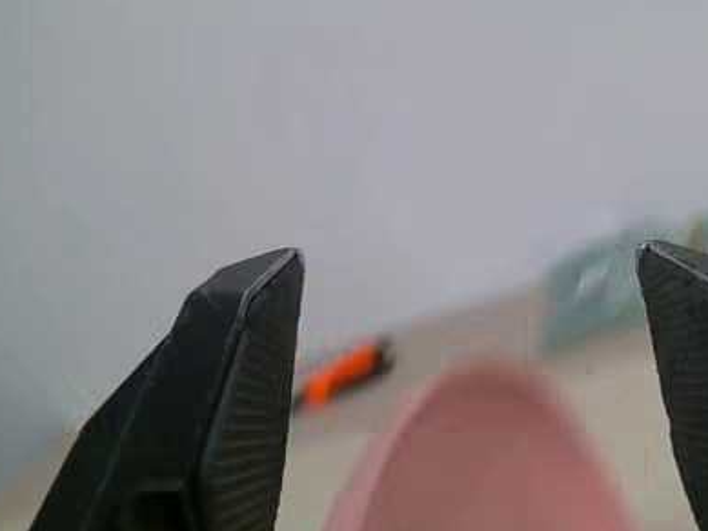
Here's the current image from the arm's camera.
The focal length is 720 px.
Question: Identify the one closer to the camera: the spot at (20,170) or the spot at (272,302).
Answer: spot at (272,302)

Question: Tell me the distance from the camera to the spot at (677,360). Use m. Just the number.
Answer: 0.089

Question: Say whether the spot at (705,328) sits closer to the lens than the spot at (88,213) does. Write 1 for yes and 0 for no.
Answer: 1

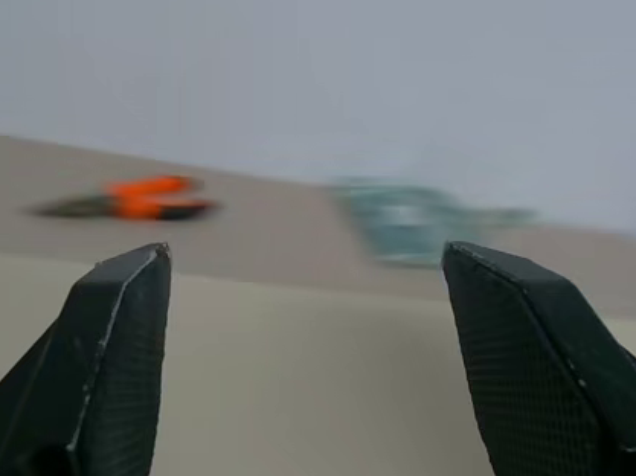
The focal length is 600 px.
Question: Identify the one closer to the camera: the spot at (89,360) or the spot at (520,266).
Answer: spot at (89,360)

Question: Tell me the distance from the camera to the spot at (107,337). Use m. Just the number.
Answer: 0.066

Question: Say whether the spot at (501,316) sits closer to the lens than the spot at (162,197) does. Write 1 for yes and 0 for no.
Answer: 1

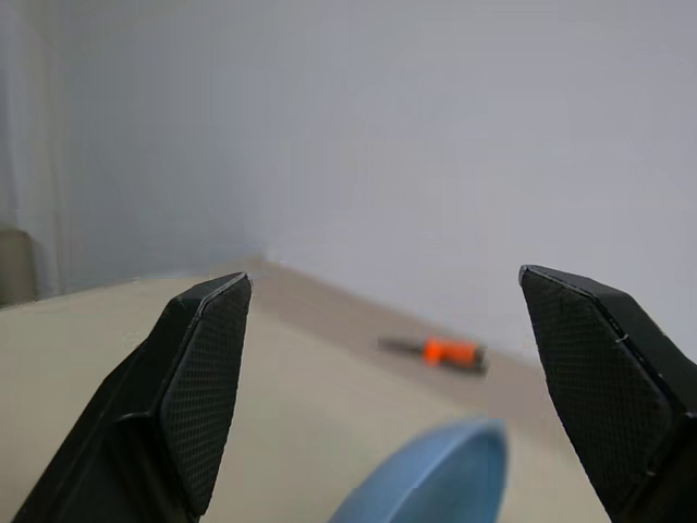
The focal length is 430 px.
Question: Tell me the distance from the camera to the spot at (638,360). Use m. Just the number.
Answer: 0.062

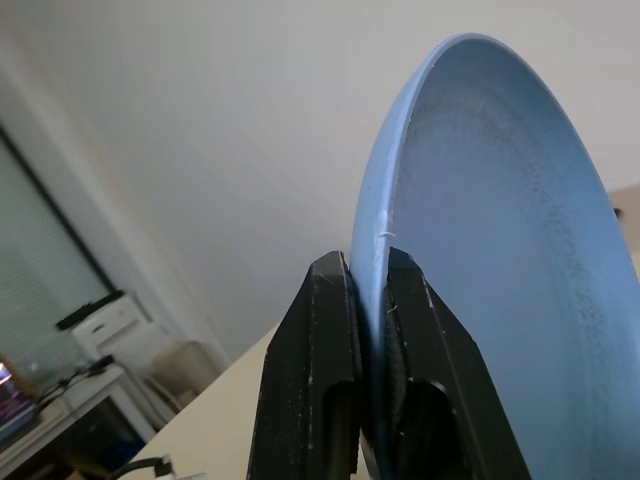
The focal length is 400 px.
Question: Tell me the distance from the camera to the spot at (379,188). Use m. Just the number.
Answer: 0.079

